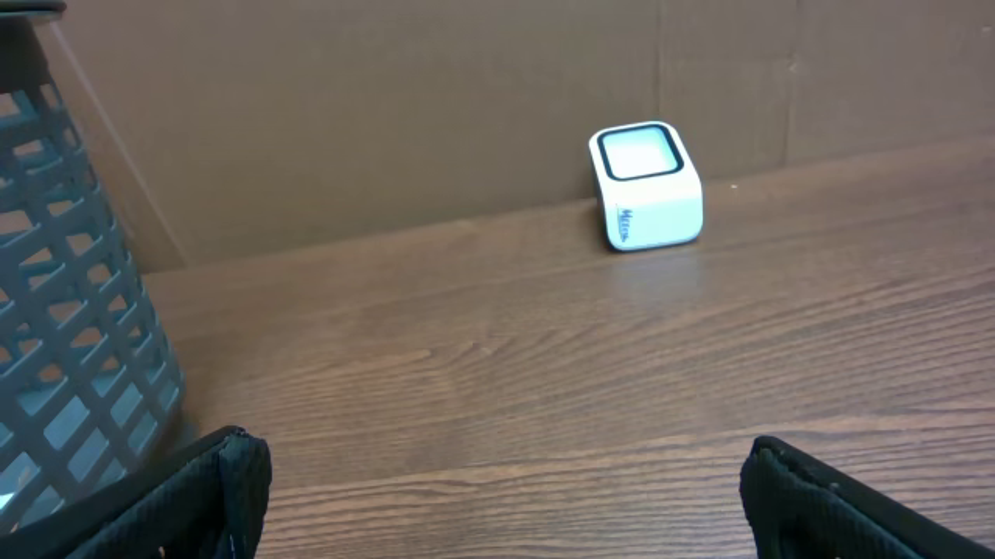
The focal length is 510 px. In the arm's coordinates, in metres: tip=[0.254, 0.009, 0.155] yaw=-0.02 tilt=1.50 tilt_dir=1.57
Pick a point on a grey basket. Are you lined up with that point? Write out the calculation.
Grey basket: pixel (90, 378)
Spot straight below the gripper: below the picture
Gap right in the picture: about -0.232 m
Gap up in the picture: about 0.137 m
Picture right, in the arm's axes = (cos(yaw), sin(yaw)) = (cos(-0.02), sin(-0.02)) = (1.000, -0.020)
Picture up, in the arm's axes = (-sin(yaw), cos(yaw)) = (0.020, 1.000)
Move = gap right * picture right + gap up * picture up = -0.232 * (1.000, -0.020) + 0.137 * (0.020, 1.000) = (-0.229, 0.142) m
Goal = tip + move = (0.254, 0.009) + (-0.229, 0.142) = (0.025, 0.151) m
Length of the move = sqrt((-0.229)^2 + 0.142^2) = 0.269 m
Lined up (within 0.02 m)? 0.269 >= 0.02, so no
